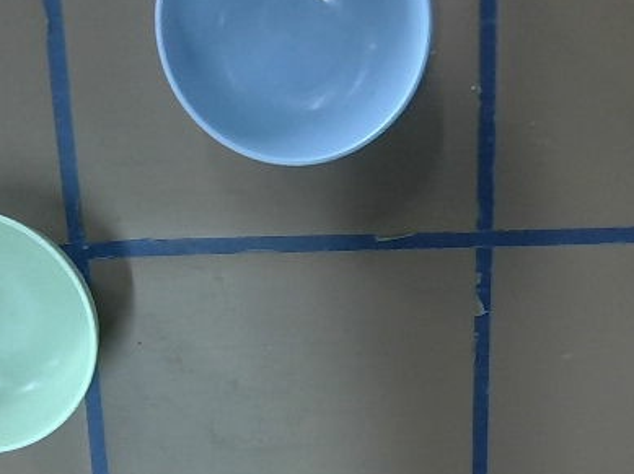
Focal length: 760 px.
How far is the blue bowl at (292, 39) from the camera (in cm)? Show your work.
Physical size: about 13.2 cm
Opposite edges: (160, 51), (427, 51)
Size in the image = 427 - 160 = 267 px
Distance from the camera = focal length * physical size / size in the image = 760 * 13.2 / 267 = 37.6 cm
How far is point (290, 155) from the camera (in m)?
0.38
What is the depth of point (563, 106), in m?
0.43
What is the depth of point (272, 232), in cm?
44.6
